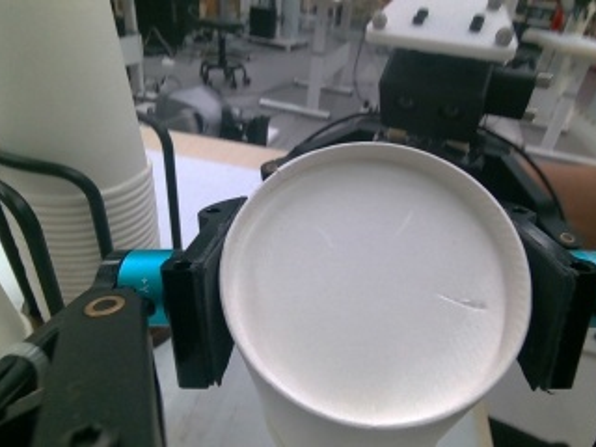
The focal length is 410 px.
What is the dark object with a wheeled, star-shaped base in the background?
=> It is a swivel chair on casters.
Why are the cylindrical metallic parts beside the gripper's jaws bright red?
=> Those parts are not red; they are a bright blue or teal colour.
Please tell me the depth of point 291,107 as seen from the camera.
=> That's 275.7 cm.
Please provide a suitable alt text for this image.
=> A robotic gripper holds an upside-down white paper cup above a table in a laboratory or workshop.
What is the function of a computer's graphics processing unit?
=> A graphics processing unit performs many calculations in parallel, chiefly to render images and video.
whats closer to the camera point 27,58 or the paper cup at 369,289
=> The paper cup at 369,289 is closer.
